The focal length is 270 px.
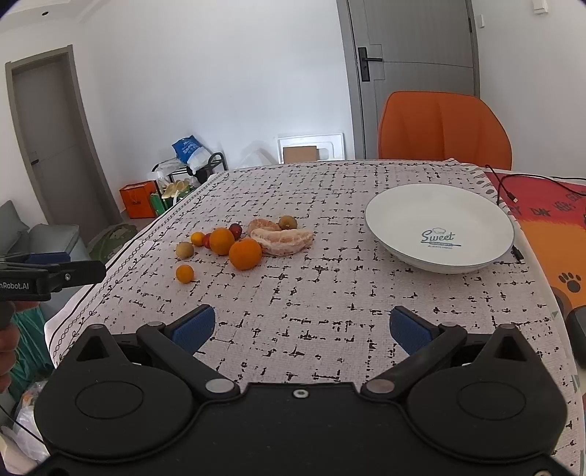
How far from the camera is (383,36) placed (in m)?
1.282

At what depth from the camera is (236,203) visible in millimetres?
522

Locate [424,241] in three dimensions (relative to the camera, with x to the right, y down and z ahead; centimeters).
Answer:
(16.2, -0.1, 33.5)

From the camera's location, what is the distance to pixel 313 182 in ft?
1.799

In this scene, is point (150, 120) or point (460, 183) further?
point (150, 120)

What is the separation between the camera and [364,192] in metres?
0.473

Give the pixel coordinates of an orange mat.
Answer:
(557,234)

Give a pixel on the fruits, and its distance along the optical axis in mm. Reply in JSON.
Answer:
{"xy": [245, 254], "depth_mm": 338}

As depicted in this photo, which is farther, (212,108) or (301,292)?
(212,108)

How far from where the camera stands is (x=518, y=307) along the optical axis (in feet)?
0.722

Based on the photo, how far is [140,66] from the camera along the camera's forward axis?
1.665 metres

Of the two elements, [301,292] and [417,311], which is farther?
[301,292]

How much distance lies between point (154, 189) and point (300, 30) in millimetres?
1762

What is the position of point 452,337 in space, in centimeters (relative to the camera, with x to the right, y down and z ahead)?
(4.9, 3.1, 7.6)

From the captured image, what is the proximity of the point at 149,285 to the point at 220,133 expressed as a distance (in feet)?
6.143

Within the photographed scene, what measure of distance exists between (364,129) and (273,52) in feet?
2.673

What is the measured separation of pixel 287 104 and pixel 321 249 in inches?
64.94

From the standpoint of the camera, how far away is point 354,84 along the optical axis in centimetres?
151.8

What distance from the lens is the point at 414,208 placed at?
15.27 inches
